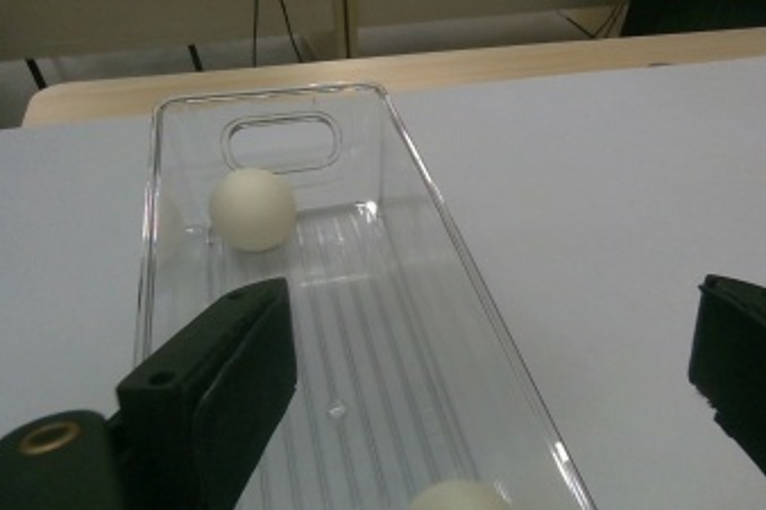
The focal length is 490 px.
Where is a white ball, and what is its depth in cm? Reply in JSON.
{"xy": [252, 198], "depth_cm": 23.7}
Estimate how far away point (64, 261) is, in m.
0.240
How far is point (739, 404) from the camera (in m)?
0.081
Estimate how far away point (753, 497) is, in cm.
19.4
